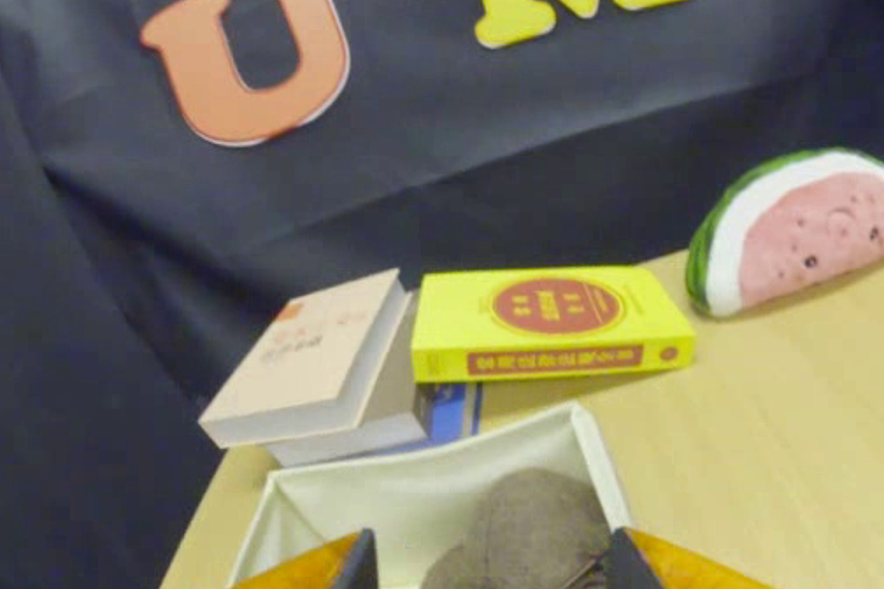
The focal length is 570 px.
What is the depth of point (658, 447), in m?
0.441
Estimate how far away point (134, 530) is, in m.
0.714
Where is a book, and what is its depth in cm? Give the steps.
Location: (518, 323)
Endpoints: (415, 328), (684, 317)
Span in the image = √((684 − 415)² + (328 − 317)²) = 269 px
True span ≈ 26.5 cm
Depth = focal length × true span / span in the image = 570 × 26.5 / 269 = 56.2 cm
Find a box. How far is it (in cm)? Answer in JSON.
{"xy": [409, 477], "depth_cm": 29.0}
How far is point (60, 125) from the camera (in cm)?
70.1
